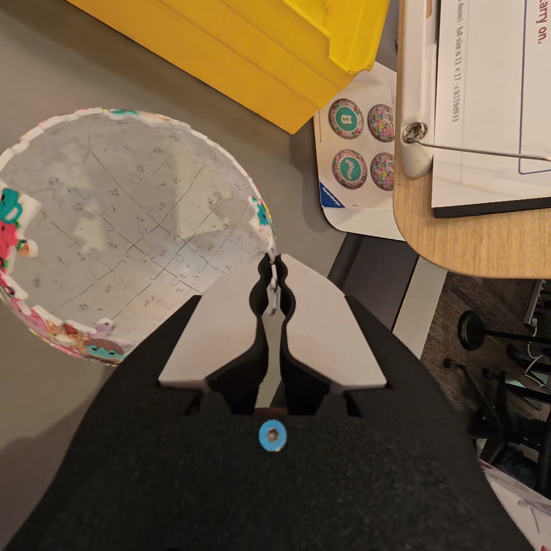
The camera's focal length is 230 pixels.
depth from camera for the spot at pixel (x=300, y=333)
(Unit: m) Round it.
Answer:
The spot at pixel (x=300, y=333) sits about 0.08 metres away.
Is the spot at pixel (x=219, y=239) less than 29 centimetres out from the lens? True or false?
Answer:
true
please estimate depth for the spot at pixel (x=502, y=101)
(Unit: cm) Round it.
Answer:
Approximately 12 centimetres.
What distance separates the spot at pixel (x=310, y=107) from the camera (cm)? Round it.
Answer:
Estimated at 20 centimetres.
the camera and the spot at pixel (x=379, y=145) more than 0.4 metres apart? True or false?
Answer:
false
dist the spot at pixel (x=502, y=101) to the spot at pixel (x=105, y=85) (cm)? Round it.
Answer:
Just about 27 centimetres.
